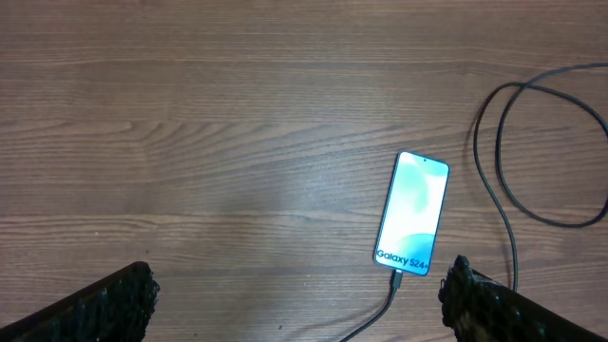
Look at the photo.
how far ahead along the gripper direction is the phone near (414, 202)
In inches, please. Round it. 11 inches
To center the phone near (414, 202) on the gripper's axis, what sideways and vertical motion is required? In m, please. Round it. right by 0.15 meters, then down by 0.15 meters
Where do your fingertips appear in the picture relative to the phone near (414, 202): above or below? below
